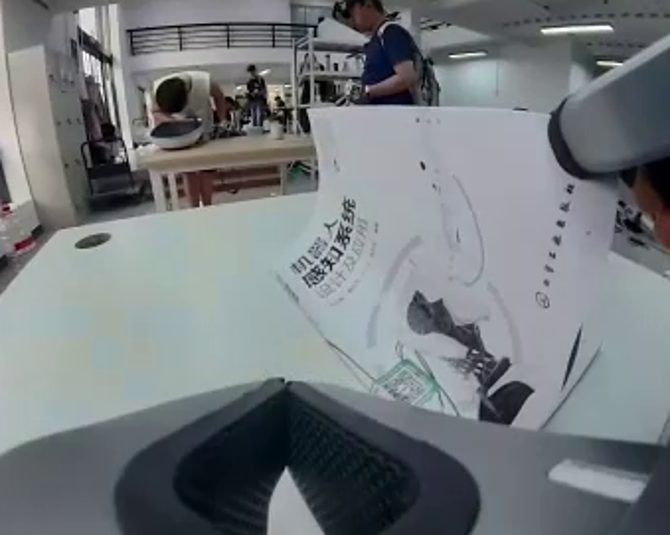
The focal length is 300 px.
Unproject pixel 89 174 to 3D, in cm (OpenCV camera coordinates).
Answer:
(-272.6, -101.9, 254.4)

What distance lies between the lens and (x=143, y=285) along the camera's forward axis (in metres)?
0.279

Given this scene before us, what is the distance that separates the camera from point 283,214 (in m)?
0.493

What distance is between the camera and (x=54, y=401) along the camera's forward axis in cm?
14.3

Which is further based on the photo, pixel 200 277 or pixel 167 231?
pixel 167 231

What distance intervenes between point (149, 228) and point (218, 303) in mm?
260

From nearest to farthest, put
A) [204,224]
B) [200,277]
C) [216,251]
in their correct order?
[200,277], [216,251], [204,224]

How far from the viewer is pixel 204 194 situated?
2.331 meters

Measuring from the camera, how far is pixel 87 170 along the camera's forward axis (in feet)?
8.248

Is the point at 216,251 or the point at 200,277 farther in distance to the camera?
the point at 216,251

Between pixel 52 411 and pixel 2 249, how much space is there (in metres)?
2.834

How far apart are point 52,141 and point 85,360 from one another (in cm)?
320.7

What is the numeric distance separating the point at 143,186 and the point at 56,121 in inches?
55.85

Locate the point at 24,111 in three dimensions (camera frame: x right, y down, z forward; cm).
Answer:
(-281.6, -141.9, 160.8)

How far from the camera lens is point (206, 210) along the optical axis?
502 millimetres

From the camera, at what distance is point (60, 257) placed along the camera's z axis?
0.311 m

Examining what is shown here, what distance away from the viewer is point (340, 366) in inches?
8.38

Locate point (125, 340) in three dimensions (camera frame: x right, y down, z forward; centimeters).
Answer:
(-17.0, 6.5, 20.7)

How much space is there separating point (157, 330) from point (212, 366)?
2.73 inches

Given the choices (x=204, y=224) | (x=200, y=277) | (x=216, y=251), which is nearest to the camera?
(x=200, y=277)

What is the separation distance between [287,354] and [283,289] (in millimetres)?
87

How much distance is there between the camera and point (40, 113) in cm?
170.3
